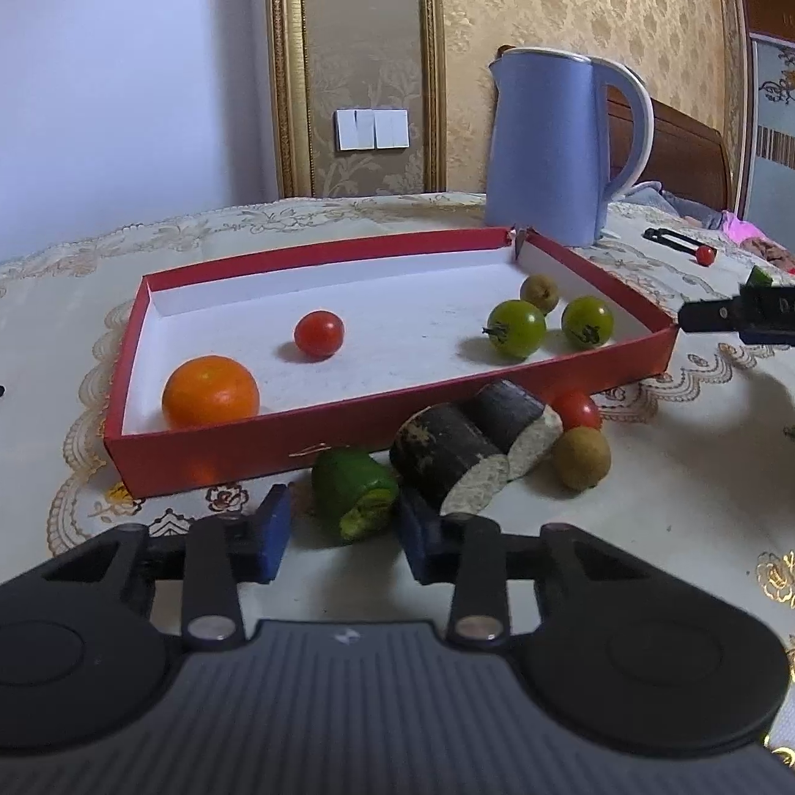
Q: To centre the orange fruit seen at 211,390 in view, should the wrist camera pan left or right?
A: left
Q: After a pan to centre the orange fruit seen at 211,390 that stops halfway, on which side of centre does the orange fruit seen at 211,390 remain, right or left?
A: left
